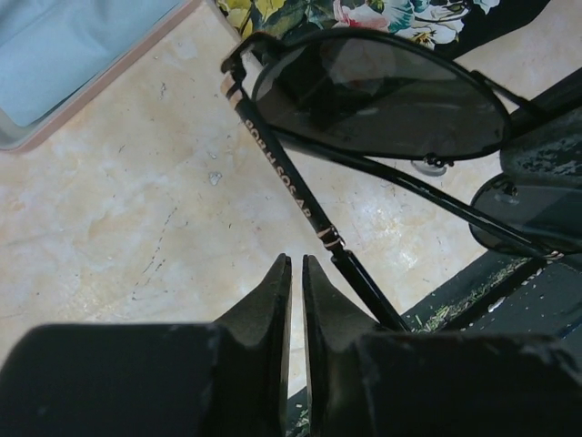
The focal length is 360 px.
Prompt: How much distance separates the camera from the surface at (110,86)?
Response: 8.8 inches.

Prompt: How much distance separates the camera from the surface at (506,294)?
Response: 11.5 inches.

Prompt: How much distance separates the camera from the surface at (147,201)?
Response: 9.2 inches.

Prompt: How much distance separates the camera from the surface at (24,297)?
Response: 8.8 inches.

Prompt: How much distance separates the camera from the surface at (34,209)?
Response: 8.7 inches.

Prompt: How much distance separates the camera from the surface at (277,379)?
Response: 3.0 inches.

